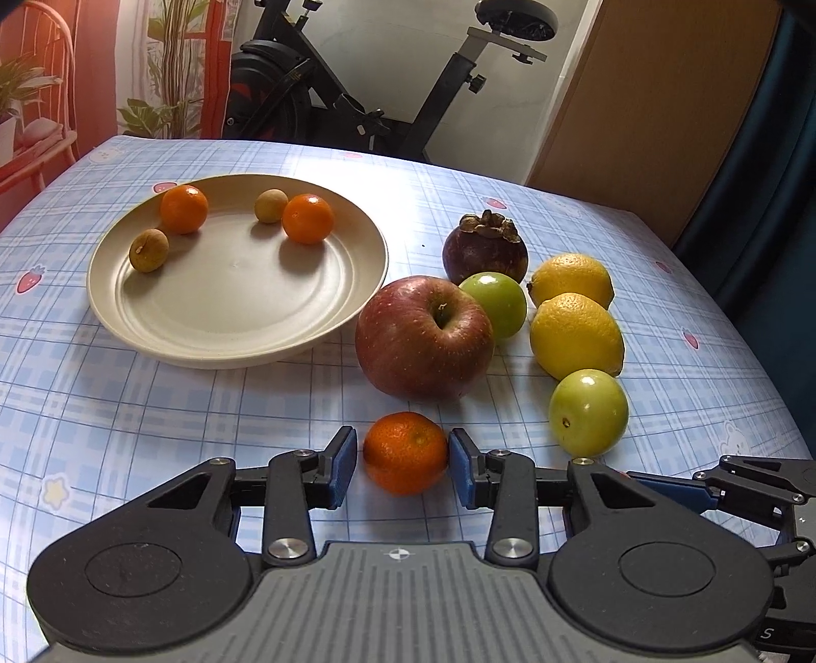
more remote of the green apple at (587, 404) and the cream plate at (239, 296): the cream plate
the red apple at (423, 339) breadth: 2.5in
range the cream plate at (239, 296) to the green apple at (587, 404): 8.1in
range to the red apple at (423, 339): 6.4in
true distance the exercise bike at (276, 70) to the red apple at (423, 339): 43.5in
